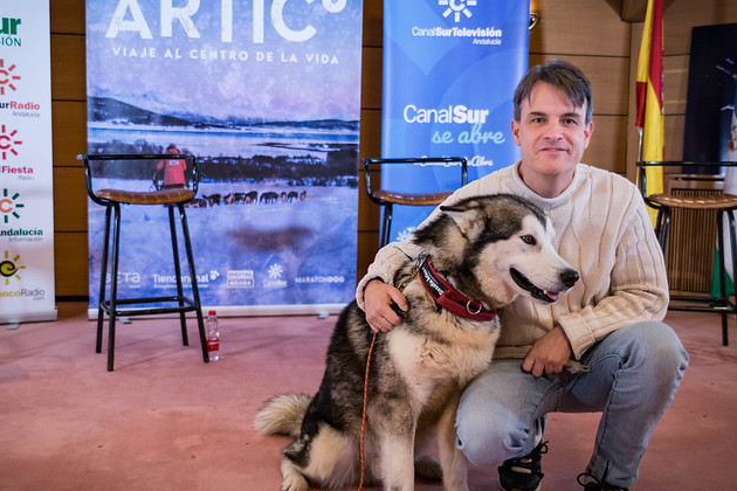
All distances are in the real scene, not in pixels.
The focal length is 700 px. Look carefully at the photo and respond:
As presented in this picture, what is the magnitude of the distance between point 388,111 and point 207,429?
8.28 ft

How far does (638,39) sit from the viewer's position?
5105mm

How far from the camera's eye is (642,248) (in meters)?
1.85

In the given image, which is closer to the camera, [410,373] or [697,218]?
[410,373]

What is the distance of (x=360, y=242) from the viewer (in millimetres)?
4934

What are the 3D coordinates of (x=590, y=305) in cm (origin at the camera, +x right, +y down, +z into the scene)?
(58, 16, 187)

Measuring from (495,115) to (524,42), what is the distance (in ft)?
1.62

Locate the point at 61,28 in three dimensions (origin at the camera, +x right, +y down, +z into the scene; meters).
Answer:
(-1.94, -1.37, 4.40)

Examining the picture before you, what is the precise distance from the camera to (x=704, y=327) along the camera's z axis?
13.9 ft

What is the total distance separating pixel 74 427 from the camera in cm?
244

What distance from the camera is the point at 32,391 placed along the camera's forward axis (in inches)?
112

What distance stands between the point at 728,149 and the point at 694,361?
201cm

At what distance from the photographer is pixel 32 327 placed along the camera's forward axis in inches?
157

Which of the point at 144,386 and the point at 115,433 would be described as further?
the point at 144,386

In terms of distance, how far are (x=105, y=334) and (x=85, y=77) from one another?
1.60 metres

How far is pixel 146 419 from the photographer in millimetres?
2542

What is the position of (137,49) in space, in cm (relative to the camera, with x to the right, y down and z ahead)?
(-134, -114, 406)

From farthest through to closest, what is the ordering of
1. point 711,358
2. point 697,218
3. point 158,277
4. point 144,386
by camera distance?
1. point 697,218
2. point 158,277
3. point 711,358
4. point 144,386

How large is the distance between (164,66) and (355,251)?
5.23ft

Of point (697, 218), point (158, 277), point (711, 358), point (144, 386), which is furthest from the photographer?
point (697, 218)

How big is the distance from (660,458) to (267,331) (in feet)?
7.55

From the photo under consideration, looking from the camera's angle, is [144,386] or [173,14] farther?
[173,14]

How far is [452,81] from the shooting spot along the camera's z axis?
14.5ft
